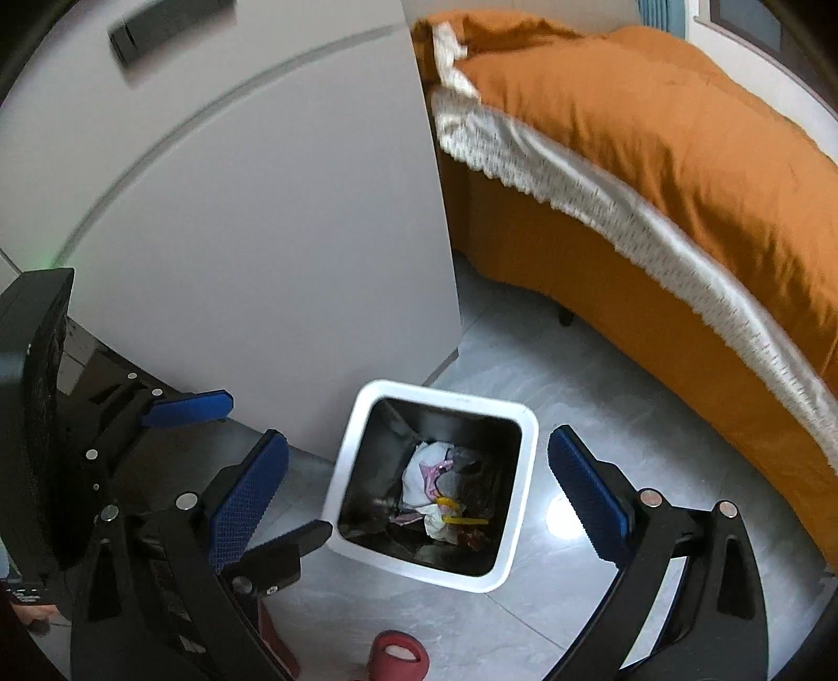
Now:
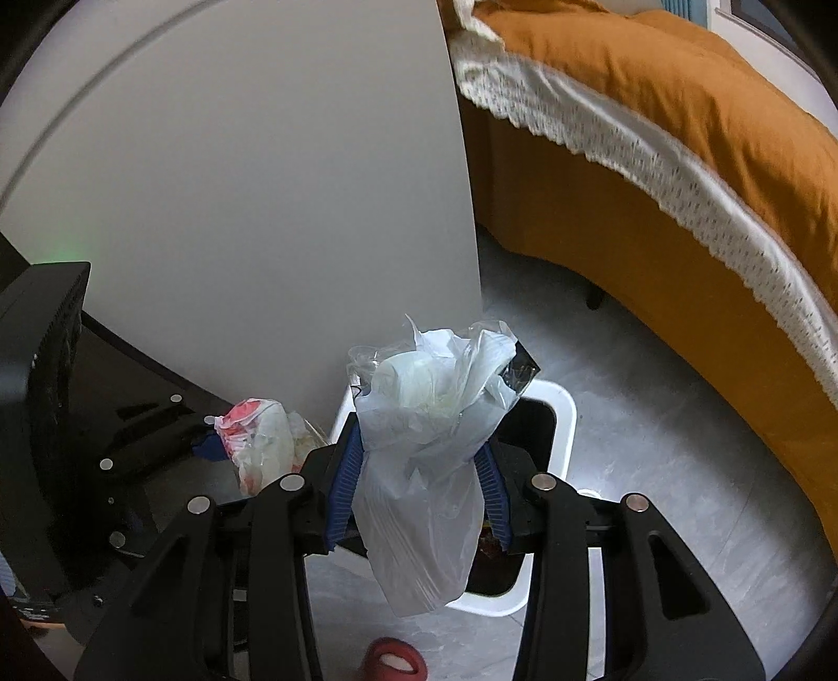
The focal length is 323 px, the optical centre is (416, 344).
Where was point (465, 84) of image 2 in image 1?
[444, 137]
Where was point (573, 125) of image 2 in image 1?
[540, 177]
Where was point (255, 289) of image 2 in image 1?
[276, 339]
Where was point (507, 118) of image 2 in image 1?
[481, 170]
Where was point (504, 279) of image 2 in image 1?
[482, 302]
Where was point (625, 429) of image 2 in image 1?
[595, 435]
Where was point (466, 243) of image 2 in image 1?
[446, 283]
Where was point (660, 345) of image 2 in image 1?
[628, 357]
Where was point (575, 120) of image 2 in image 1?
[542, 172]
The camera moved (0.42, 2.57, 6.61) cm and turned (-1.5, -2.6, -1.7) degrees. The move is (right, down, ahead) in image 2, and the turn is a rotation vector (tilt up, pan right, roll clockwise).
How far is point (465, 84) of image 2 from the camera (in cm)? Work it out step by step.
Same point in image 1: (444, 137)
Lens distortion: too large to triangulate
Estimated depth ≈ 28.7 cm
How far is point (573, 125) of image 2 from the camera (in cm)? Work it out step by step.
Same point in image 1: (540, 177)
Lens distortion: too large to triangulate
Estimated depth ≈ 25.2 cm
